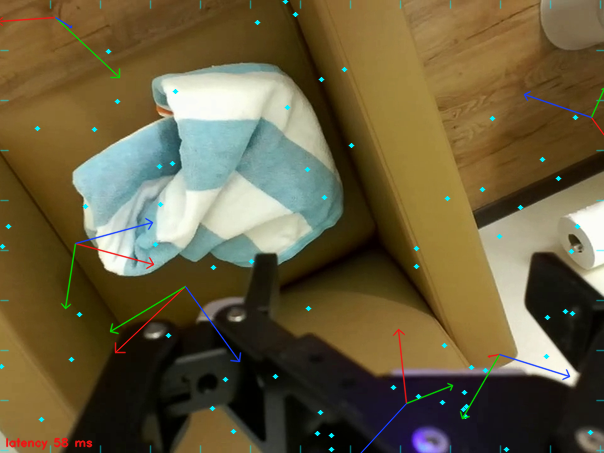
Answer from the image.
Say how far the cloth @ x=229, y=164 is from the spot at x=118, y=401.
23.4 inches
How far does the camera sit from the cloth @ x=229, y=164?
26.2 inches
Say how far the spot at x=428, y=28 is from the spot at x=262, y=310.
52.1 inches
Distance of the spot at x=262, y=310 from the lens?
4.9 inches
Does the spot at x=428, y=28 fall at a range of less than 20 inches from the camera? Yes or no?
no
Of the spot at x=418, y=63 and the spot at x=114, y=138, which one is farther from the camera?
the spot at x=114, y=138
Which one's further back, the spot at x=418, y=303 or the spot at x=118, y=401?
the spot at x=418, y=303
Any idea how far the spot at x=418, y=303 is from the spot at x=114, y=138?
22.9 inches
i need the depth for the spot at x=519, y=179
55.8 inches
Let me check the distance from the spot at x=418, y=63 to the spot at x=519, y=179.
38.1 inches
